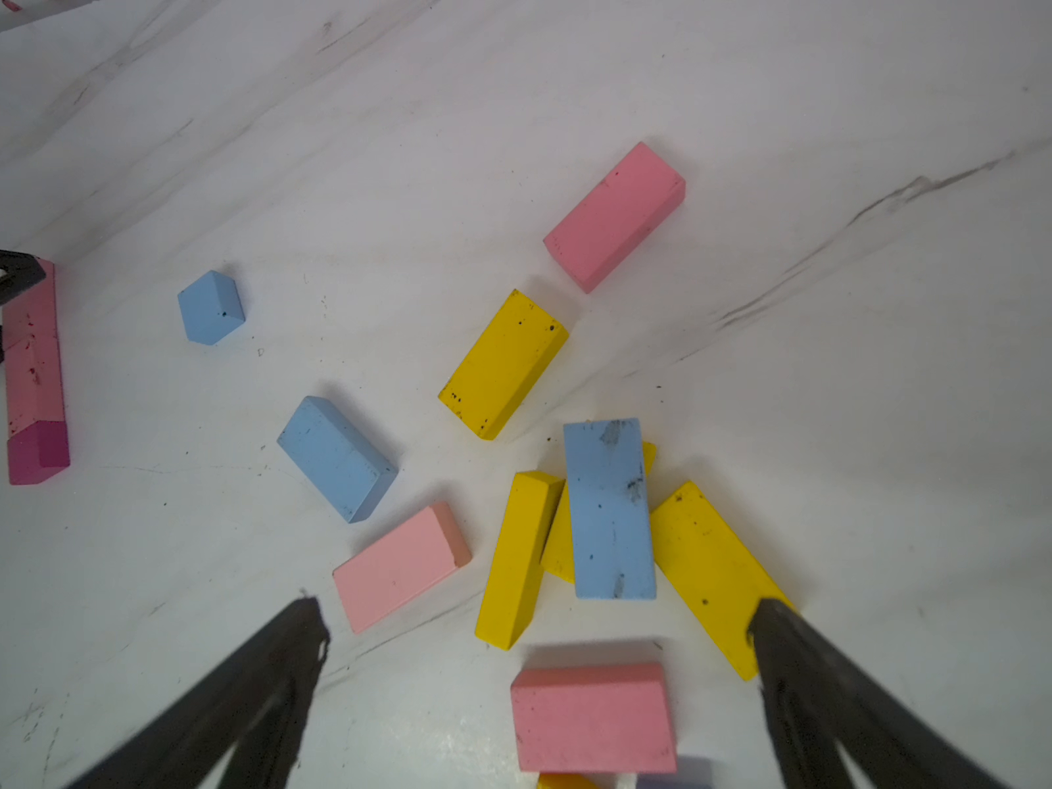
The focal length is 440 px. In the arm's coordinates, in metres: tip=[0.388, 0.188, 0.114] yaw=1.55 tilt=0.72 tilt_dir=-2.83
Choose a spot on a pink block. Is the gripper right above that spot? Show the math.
Pink block: pixel (592, 718)
Where the gripper would land: (588, 567)
Offset right in the image ≈ -0.002 m
Offset up in the image ≈ -0.054 m
Image right, in the arm's axes = (cos(yaw), sin(yaw)) = (cos(1.55), sin(1.55)) = (0.021, 1.000)
Image up, in the arm's axes = (-sin(yaw), cos(yaw)) = (-1.000, 0.021)
Move = offset right × image right + offset up × image up = -0.002 × (0.021, 1.000) + (-0.054) × (-1.000, 0.021) = (0.054, -0.003) m
Target = tip + move = (0.388, 0.188) + (0.054, -0.003) = (0.442, 0.185) m
Distance to move = √(0.054² + (-0.003)²) = 0.054 m
Lined up (within 0.02 m)? 0.054 ≥ 0.02, so no
